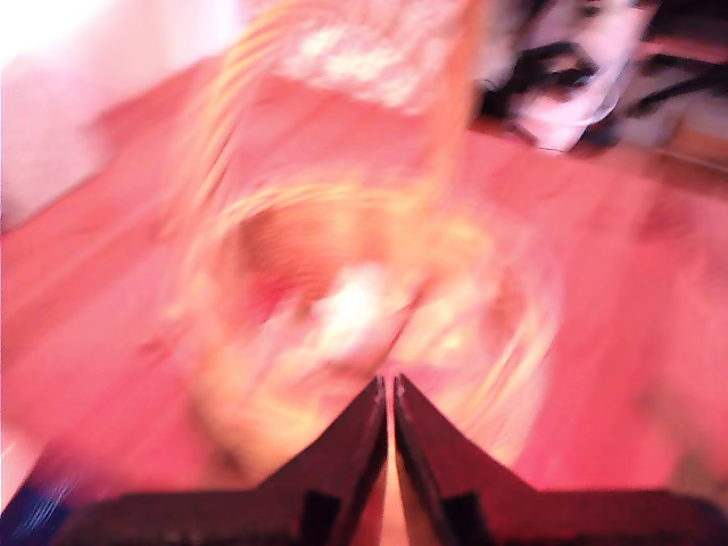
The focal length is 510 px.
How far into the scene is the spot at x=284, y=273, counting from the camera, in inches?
Roughly 14.9 in from the viewpoint.
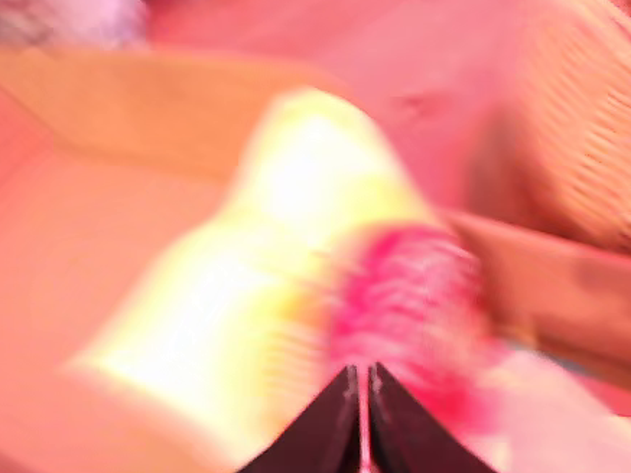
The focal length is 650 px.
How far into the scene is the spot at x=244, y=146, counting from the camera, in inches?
Roughly 13.0 in from the viewpoint.
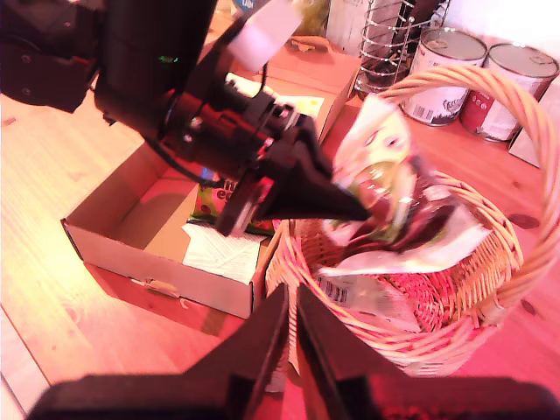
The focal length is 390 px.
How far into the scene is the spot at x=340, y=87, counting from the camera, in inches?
Roughly 24.5 in from the viewpoint.
